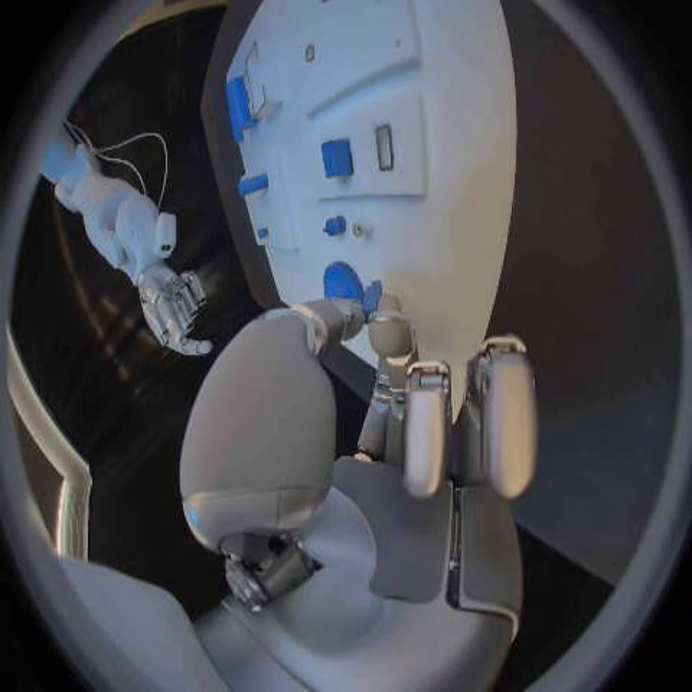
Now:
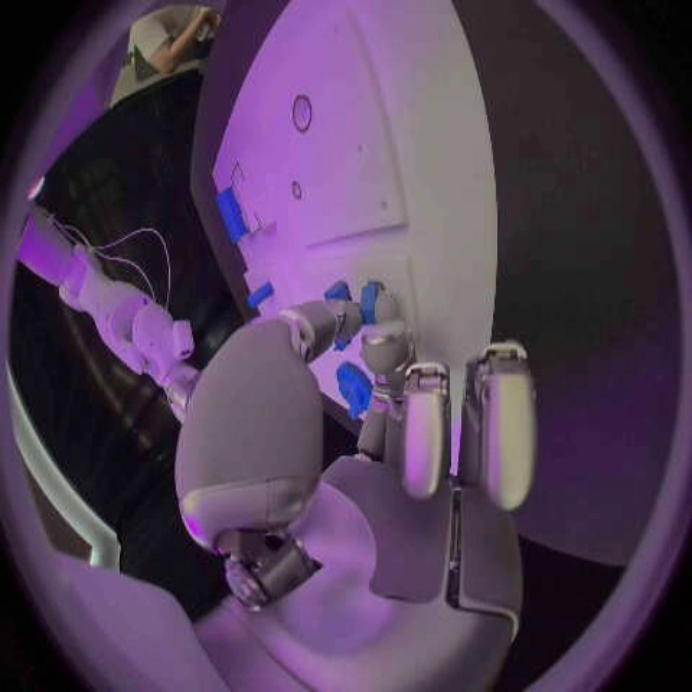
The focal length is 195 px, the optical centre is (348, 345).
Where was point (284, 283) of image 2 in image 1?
[281, 175]
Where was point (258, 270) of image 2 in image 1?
[256, 166]
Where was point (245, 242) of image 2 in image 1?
[247, 140]
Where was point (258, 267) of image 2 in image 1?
[256, 163]
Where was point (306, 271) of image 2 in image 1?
[306, 145]
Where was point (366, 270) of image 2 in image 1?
[374, 118]
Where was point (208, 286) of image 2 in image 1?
[203, 203]
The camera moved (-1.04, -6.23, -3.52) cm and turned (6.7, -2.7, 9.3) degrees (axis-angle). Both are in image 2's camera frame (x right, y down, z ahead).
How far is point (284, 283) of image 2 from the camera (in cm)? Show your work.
In image 1: (281, 175)
Lens distortion: too large to triangulate
Estimated depth ≈ 24.2 cm
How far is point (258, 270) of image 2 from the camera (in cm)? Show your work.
In image 1: (256, 166)
Lens distortion: too large to triangulate
Estimated depth ≈ 28.5 cm
